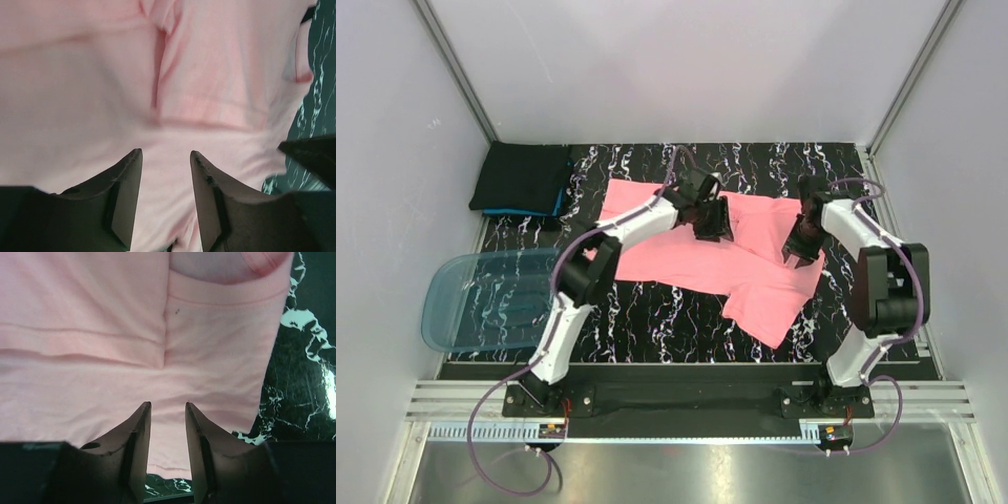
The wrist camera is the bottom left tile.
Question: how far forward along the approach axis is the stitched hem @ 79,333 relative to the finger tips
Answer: About 57 millimetres

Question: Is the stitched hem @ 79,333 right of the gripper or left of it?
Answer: Left

